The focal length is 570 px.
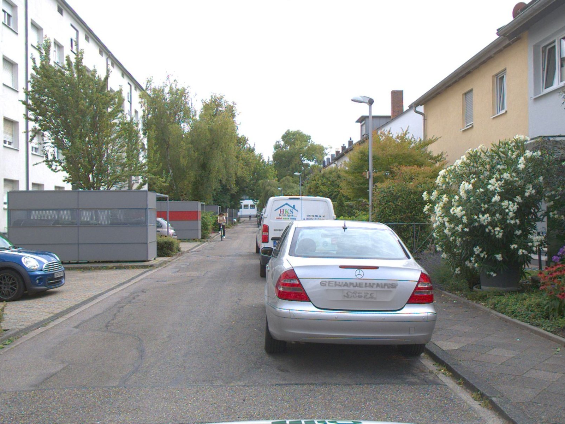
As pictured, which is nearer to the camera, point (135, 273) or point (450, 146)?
point (135, 273)

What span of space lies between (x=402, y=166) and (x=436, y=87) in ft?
16.6

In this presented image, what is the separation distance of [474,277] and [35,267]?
28.2 feet

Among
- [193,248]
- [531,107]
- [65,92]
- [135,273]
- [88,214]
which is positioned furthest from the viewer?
[193,248]

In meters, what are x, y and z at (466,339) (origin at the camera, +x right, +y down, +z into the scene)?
(2.17, 1.43, 6.73)

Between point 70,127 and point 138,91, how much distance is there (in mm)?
35923

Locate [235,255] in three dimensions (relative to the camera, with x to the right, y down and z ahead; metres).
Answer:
(-1.79, 1.57, 21.78)

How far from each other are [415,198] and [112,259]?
995 centimetres

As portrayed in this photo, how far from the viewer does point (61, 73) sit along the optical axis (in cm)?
2297

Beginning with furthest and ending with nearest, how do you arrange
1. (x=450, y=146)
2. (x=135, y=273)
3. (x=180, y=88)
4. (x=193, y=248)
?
1. (x=180, y=88)
2. (x=193, y=248)
3. (x=450, y=146)
4. (x=135, y=273)

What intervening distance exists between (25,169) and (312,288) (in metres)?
27.6

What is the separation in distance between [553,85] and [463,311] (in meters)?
8.66

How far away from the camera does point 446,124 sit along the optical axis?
2164 centimetres

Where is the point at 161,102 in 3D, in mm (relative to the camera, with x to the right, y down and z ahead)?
(-10489, -9080, 49498)

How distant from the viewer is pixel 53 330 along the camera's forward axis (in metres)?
8.06

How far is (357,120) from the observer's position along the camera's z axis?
46.3m

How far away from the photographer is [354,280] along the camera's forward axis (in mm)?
5473

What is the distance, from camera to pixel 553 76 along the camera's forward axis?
14.7 metres

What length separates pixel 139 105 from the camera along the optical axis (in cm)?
5831

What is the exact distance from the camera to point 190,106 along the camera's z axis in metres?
50.2

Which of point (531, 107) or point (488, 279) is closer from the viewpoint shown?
point (488, 279)

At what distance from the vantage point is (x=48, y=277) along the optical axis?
11.6 m

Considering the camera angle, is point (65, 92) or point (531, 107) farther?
point (65, 92)
